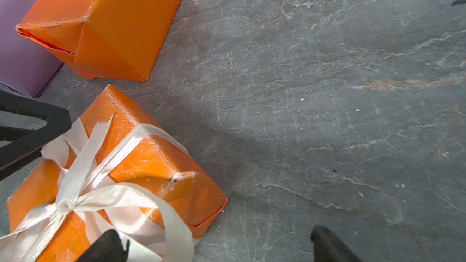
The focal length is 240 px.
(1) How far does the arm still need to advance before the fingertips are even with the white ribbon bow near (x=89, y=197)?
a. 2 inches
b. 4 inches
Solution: a.
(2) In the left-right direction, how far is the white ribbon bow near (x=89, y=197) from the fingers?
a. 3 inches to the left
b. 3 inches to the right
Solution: a.
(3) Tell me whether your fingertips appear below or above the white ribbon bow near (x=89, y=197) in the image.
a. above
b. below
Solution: b.
